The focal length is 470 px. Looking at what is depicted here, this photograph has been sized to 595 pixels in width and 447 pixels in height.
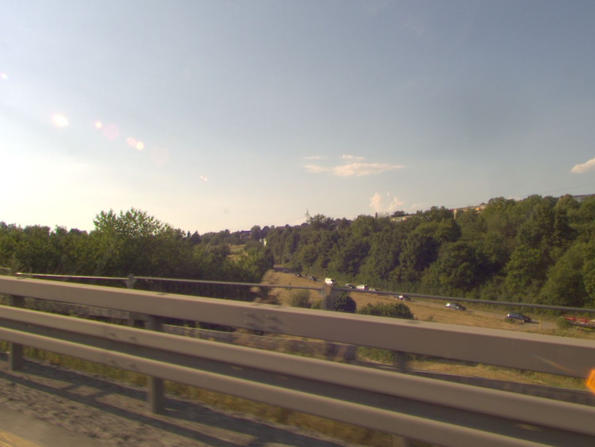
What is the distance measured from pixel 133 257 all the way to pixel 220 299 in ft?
27.5

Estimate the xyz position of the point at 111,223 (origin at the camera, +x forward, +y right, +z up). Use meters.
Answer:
(42.82, -17.49, -0.01)

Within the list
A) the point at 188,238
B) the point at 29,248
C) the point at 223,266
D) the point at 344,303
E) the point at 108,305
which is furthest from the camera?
the point at 344,303

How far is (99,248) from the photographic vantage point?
42261 millimetres

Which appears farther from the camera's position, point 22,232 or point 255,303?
point 255,303

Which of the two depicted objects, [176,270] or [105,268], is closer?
[105,268]

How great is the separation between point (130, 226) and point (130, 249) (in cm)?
522

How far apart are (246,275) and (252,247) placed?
10.5 feet

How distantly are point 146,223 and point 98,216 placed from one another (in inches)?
182

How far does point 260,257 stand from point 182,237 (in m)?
8.96

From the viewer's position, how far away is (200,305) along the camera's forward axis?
41.0 m

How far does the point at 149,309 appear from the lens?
38.9 m

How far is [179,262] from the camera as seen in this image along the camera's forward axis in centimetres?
4185

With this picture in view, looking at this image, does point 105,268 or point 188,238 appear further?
point 188,238

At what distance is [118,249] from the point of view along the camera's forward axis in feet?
130

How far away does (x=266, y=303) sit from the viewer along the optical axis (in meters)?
42.6

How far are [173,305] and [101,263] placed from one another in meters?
7.18

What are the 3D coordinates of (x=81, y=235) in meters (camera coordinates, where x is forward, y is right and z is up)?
(40.39, -19.17, -1.00)

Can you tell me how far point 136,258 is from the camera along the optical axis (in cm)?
3993

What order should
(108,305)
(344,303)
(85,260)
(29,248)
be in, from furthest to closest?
1. (344,303)
2. (85,260)
3. (108,305)
4. (29,248)

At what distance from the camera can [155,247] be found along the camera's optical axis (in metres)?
43.9

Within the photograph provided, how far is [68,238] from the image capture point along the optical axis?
119 ft

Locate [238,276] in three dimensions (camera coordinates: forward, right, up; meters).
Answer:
(44.98, -5.85, -4.94)
